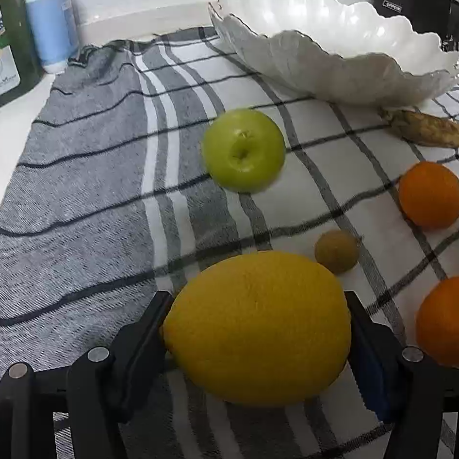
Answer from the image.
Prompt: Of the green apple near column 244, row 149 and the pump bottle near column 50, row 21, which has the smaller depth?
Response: The green apple.

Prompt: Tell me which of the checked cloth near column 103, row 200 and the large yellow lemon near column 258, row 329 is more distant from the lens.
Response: The checked cloth.

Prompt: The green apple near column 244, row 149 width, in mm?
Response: 48 millimeters.

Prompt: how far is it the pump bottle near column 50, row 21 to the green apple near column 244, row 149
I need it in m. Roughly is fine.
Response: 0.32 meters.

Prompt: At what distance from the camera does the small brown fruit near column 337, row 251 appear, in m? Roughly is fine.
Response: 0.14 meters.

